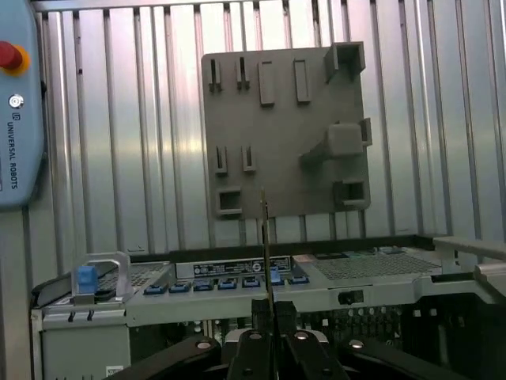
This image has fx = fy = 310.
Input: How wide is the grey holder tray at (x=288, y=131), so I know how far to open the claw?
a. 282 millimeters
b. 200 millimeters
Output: b.
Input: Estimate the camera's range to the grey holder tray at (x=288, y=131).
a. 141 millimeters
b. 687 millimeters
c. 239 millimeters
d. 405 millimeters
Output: d.
